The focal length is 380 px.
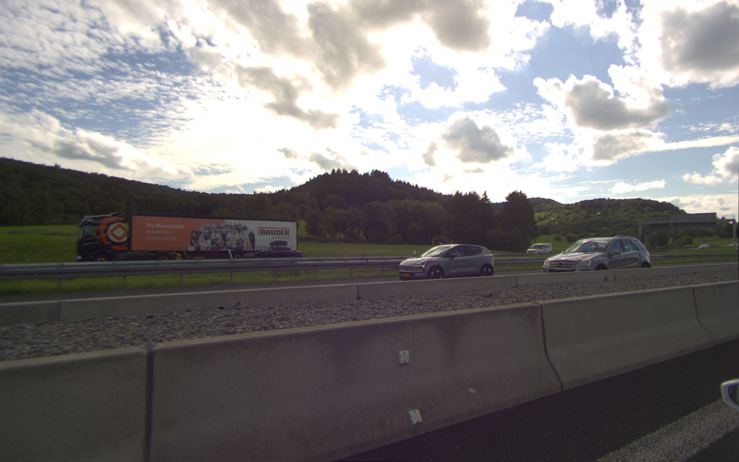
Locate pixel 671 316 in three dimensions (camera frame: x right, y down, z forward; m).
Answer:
(4.21, 1.12, 5.33)

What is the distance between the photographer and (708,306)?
5922 mm

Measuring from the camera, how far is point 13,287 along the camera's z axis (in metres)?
13.0

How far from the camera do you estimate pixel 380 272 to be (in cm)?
2046

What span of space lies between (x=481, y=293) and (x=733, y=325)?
161 inches

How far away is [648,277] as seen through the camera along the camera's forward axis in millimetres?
8634

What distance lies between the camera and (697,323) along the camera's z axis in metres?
5.58

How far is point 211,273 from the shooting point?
18.9 m

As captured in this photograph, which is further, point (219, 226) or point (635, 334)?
point (219, 226)

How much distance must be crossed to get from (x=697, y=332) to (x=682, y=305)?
1.30ft

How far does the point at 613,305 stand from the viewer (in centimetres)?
459

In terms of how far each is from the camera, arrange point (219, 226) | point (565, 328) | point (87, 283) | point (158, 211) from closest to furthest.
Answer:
point (565, 328)
point (87, 283)
point (158, 211)
point (219, 226)

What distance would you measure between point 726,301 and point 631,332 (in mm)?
3220

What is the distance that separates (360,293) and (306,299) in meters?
0.87

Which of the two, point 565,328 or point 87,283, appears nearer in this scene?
point 565,328

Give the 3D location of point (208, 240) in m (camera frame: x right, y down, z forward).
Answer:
(-13.76, 0.54, 31.85)

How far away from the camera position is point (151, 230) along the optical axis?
29.5 m

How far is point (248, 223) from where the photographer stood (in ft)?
111

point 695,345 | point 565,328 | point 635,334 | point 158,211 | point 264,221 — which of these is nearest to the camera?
point 565,328

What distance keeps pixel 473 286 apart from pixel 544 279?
6.60 ft

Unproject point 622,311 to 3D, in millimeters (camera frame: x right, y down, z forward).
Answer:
(3111, 928, 4705)

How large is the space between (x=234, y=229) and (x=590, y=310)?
32.4m

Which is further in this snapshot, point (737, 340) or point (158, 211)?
point (158, 211)
